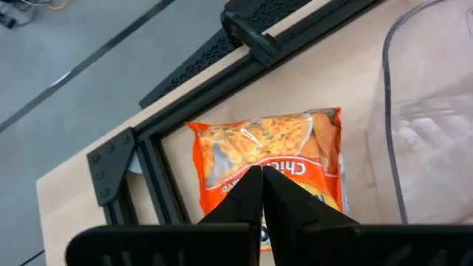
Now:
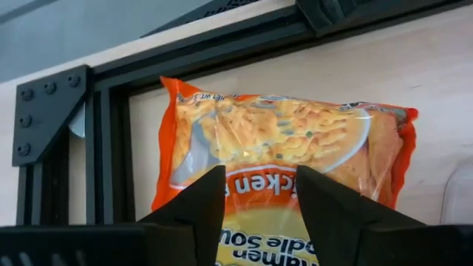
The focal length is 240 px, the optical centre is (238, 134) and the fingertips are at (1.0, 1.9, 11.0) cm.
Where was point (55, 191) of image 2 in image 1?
[129, 217]
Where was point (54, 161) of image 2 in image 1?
[123, 196]
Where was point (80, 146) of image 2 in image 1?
[137, 182]
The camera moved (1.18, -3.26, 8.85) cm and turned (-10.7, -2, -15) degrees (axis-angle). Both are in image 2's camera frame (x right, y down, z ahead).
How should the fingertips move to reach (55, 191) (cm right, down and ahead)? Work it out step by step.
Match in image 1: (129, 217)
Lens distortion: small
With the camera's turn undone = (129, 217) rotated by (10.7, 2, 15) degrees = (131, 141)
Parallax in x = 131 − 55 = 76 px
Pixels from centre = 131 − 238 = -107 px
Depth = (focal length × move right − pixels from centre × move ahead) / parallax = (240 × 1.18 − (-107) × 8.85) / 76 = (283.2 − (-946.95)) / 76 = 1230.15 / 76 = 16.2 cm
Right of the camera ≈ -12.5 cm
Down from the camera ≈ 3.8 cm
Offset = (right, down, depth) − fingertips = (-12.5, 3.8, 16.2) − (1.0, 1.9, 11.0) = (-13.5, 1.9, 5.2) cm
Between the fingers? no
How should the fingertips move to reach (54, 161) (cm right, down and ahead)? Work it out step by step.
Match in image 1: (123, 196)
Lens distortion: small
With the camera's turn undone = (123, 196) rotated by (10.7, 2, 15) degrees = (129, 120)
Parallax in x = 129 − 54 = 75 px
Pixels from centre = 129 − 238 = -109 px
Depth = (focal length × move right − pixels from centre × move ahead) / parallax = (240 × 1.18 − (-109) × 8.85) / 75 = (283.2 − (-964.65)) / 75 = 1247.85 / 75 = 16.6 cm
Right of the camera ≈ -12.9 cm
Down from the camera ≈ 1.9 cm
Offset = (right, down, depth) − fingertips = (-12.9, 1.9, 16.6) − (1.0, 1.9, 11.0) = (-13.9, 0.0, 5.6) cm
Between the fingers? no
